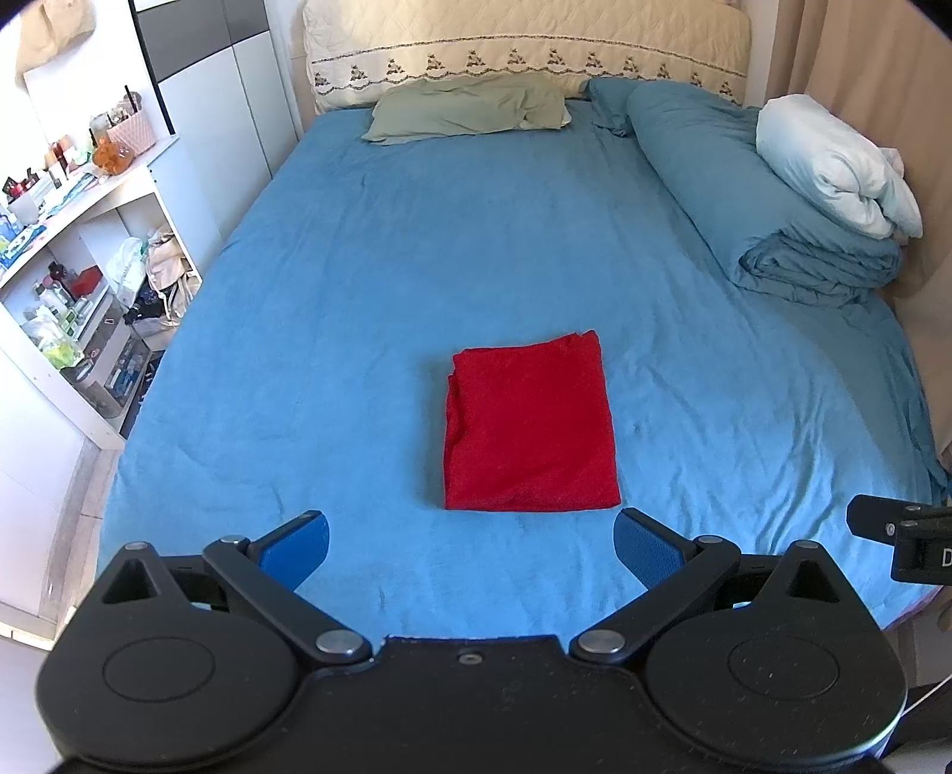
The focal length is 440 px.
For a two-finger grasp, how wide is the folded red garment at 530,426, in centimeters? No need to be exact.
23 cm
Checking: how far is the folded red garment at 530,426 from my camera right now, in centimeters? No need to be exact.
60 cm
